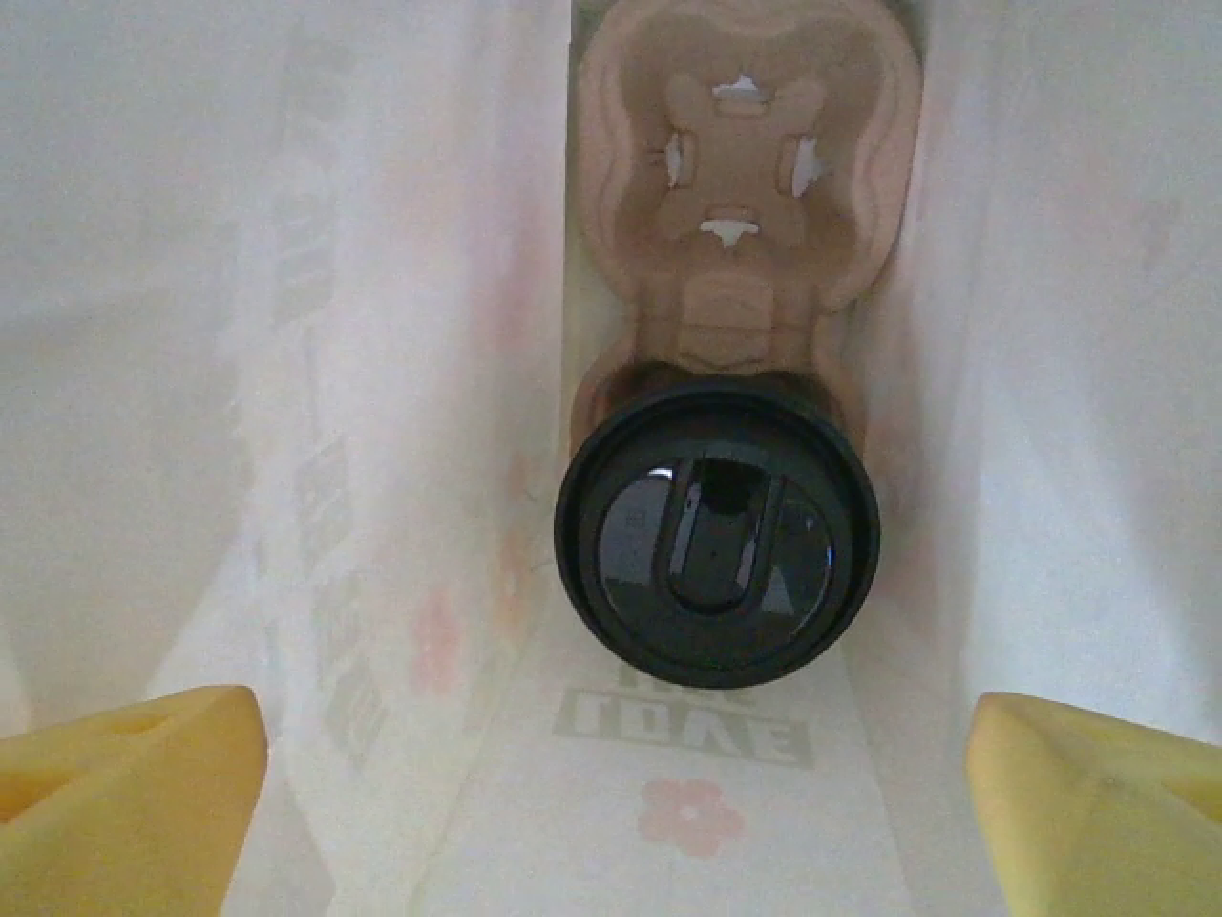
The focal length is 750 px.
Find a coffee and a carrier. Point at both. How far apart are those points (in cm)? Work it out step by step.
Coffee: pixel (716, 554), depth ≈ 19.4 cm
Carrier: pixel (745, 191), depth ≈ 28.5 cm
Gap across the image ≈ 12.9 cm
Depth gap = 28.5 - 19.4 = 9.1 cm
Distance = √(gap across the image² + depth gap²) = √(12.9² + 9.1²) = 15.8 cm
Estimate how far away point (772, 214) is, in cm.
28.7
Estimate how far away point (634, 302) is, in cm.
25.8
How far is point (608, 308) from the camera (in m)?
0.286
